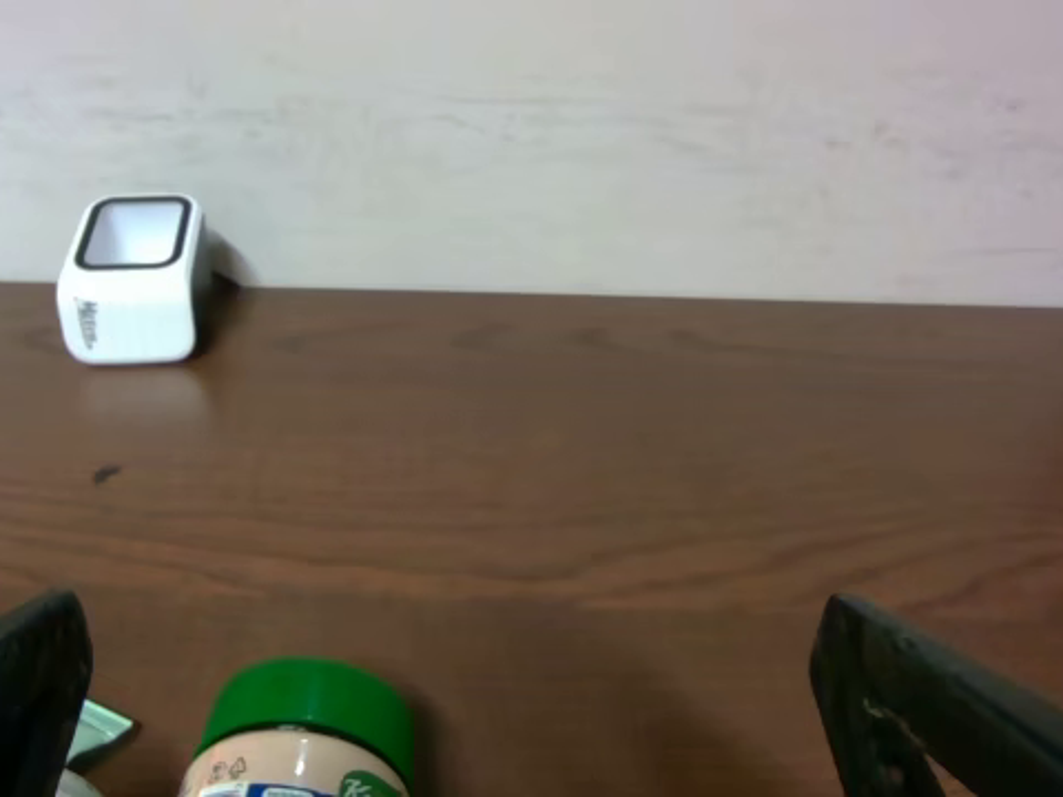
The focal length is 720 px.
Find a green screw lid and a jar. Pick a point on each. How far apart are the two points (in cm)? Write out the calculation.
Green screw lid: at (313, 694), depth ≈ 20.5 cm
Jar: at (308, 738), depth ≈ 19.4 cm
Difference in the image plane ≈ 0.7 cm
Depth difference = 20.5 - 19.4 = 1.1 cm
Distance = √(difference in the image plane² + depth difference²) = √(0.7² + 1.1²) = 1.3 cm
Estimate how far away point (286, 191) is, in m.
0.588
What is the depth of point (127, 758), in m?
0.255
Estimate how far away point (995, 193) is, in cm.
56.7
